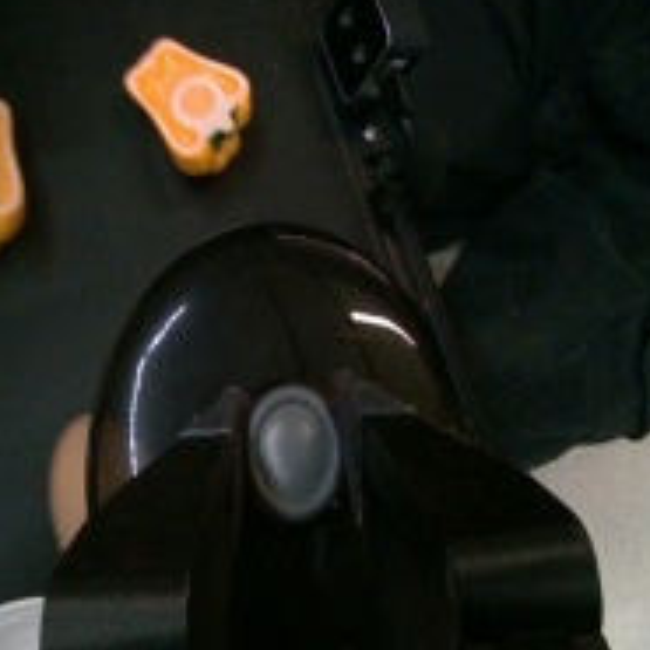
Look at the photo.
**Question:** What's the camera's distance to point [567, 131]?
A. 54.4 cm
B. 83.5 cm
C. 23.1 cm
D. 35.4 cm
**Answer:** A. 54.4 cm

**Question:** For this image, is point [265, 166] less than 60 cm away from the camera?
A. No
B. Yes
**Answer:** B. Yes

**Question:** Calculate the distance from point [567, 131] to point [574, 142].
A. 2.1 cm
B. 1.0 cm
**Answer:** B. 1.0 cm

**Question:** Quick one: depth of point [26, 325]?
A. 118.0 cm
B. 54.4 cm
C. 25.1 cm
**Answer:** C. 25.1 cm

**Question:** What distance is point [574, 142] from the camera at?
A. 54.4 cm
B. 108.8 cm
**Answer:** A. 54.4 cm

